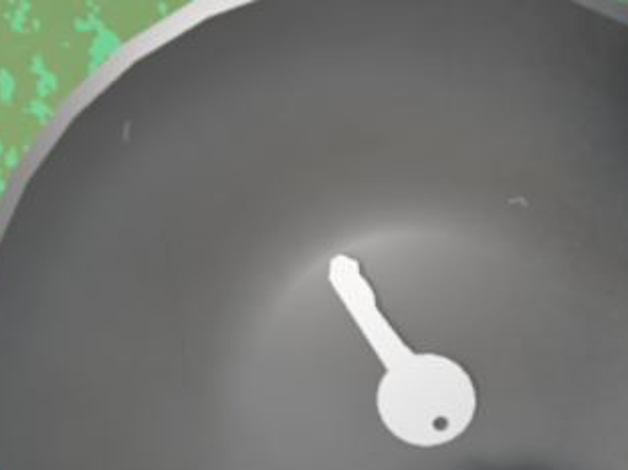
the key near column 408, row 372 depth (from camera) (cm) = 15.8
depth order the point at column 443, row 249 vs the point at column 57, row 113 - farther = point at column 443, row 249
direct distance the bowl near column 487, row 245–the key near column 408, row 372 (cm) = 3.3
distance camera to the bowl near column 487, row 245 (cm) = 15.4
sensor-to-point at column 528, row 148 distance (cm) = 14.3
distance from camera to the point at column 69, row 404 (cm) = 15.8
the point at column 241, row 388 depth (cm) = 16.9
